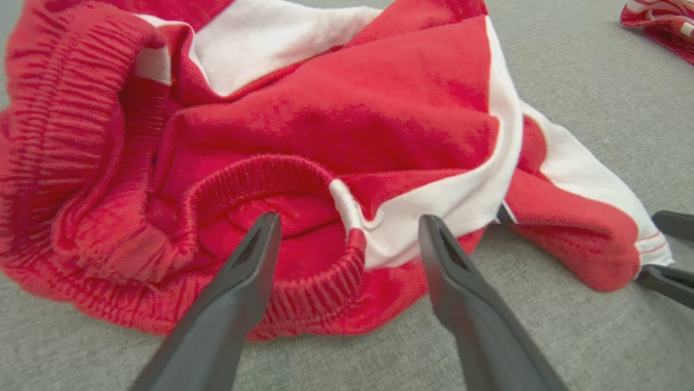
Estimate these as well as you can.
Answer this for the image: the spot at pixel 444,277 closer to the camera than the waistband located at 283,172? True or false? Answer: true
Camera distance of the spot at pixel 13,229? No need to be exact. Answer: 0.08 meters
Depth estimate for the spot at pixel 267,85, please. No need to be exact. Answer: 0.13 meters
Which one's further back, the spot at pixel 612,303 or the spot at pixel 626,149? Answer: the spot at pixel 626,149
